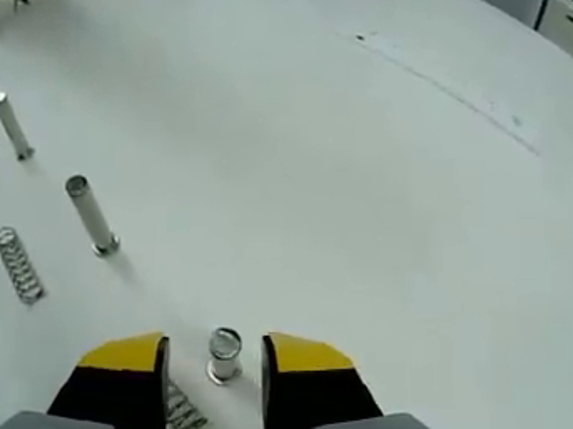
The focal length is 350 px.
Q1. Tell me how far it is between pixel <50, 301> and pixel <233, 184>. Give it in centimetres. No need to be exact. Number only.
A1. 14

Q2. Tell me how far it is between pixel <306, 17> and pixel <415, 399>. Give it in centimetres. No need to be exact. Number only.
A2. 44

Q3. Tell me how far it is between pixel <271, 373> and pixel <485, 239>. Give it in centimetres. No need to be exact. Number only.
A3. 21

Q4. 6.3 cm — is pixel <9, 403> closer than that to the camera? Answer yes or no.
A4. No

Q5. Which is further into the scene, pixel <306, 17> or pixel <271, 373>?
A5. pixel <306, 17>

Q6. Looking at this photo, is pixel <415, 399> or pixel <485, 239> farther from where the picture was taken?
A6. pixel <485, 239>

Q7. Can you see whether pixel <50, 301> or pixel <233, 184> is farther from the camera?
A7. pixel <233, 184>

